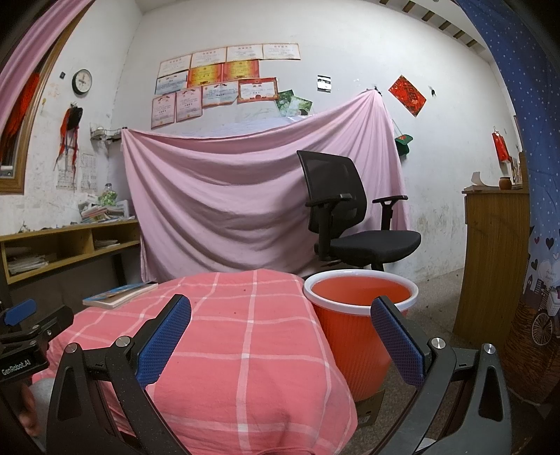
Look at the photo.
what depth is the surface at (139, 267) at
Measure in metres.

~1.301 m

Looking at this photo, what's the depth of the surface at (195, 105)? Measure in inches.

~48.6 in

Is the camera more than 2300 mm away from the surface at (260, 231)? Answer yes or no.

no

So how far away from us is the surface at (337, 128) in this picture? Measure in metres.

~1.286 m

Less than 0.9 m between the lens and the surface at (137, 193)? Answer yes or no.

no

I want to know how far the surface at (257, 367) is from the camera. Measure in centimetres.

~21.3 cm

